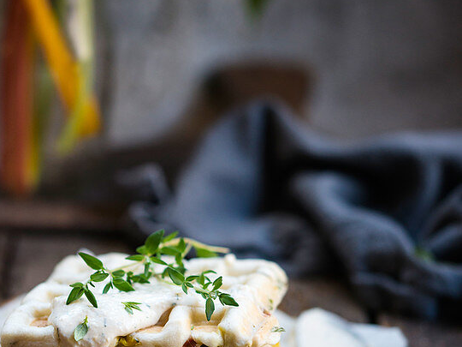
Input: Identify whichever of the spot at pixel column 126, row 122 and the thyme sprig seen at column 158, row 265 lies farther from the camera.
Output: the spot at pixel column 126, row 122
Input: Identify whichever of the spot at pixel column 210, row 64 and the spot at pixel column 32, row 241 lies farther from the camera.
Output: the spot at pixel column 210, row 64
Input: Find the depth of the glass vase.
Output: roughly 79.5 cm
Input: depth from camera for the spot at pixel column 66, row 41
Output: roughly 79.3 cm
Input: How far would I have to move to get from the glass vase seen at column 32, row 65 to the spot at pixel column 126, row 122 in a straight line?
Output: roughly 15.0 cm
